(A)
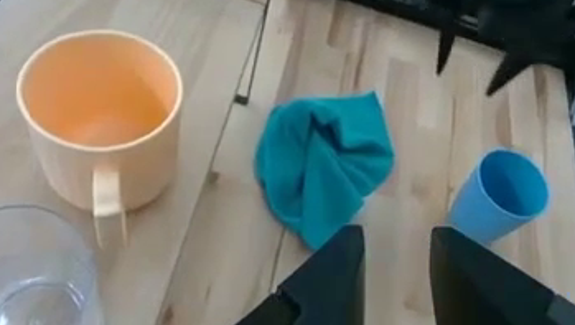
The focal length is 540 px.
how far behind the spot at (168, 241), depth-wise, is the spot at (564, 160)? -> 0.287 meters behind.
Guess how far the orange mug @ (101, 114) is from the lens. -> About 0.393 meters.
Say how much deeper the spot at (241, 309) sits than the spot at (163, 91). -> The spot at (241, 309) is farther by 0.156 meters.
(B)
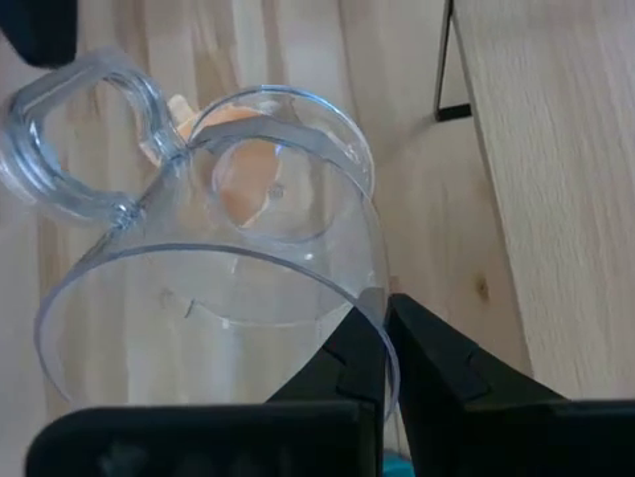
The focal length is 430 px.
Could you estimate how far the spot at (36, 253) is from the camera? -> I'd say 0.419 meters.
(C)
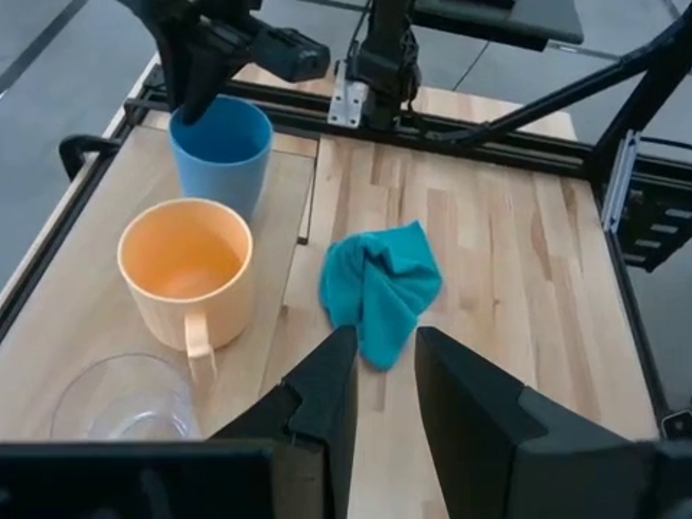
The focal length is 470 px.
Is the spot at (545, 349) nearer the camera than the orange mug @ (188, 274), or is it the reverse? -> The orange mug @ (188, 274) is the nearer one.
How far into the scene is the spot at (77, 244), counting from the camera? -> 0.437 meters from the camera.
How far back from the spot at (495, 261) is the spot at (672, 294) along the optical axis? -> 0.938 meters more distance.
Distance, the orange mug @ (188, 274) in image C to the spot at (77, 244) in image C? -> It's about 0.130 meters.
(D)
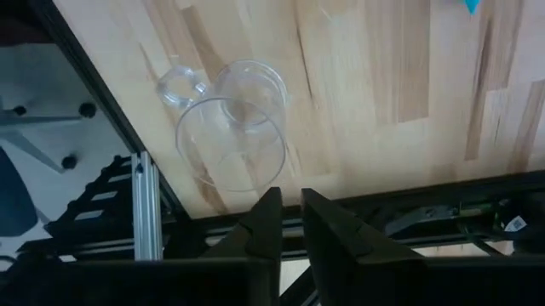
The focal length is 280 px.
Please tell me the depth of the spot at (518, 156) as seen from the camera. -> Somewhere near 0.252 meters.
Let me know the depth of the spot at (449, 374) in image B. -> Depth: 0.066 meters.
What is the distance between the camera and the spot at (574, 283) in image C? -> 0.656 meters from the camera.
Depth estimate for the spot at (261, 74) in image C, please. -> Roughly 0.825 meters from the viewpoint.
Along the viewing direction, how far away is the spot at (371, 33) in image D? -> 0.202 meters.
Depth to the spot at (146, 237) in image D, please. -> Approximately 0.286 meters.
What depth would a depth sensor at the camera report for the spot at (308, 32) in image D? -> Looks like 0.206 meters.
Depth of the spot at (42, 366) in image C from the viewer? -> I'd say 0.371 meters.
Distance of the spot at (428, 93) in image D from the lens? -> Approximately 0.224 meters.
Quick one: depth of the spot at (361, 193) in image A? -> Looks like 0.588 meters.
